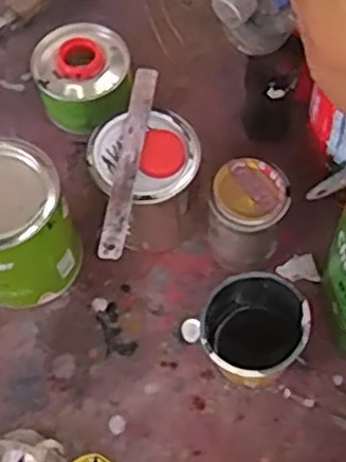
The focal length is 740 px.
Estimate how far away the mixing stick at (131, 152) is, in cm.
67.0
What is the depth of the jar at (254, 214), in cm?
71.5
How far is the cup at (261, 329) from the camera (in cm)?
67.4
